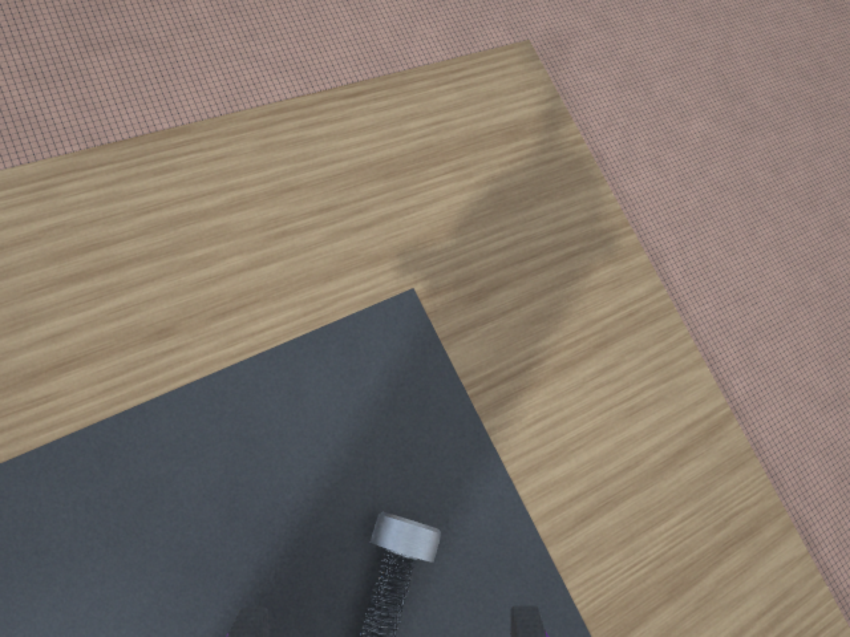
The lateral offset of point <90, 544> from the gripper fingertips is 0.17 metres to the left.
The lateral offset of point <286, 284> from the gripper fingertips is 0.08 metres to the left.
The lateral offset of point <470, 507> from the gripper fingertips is 0.04 metres to the right.
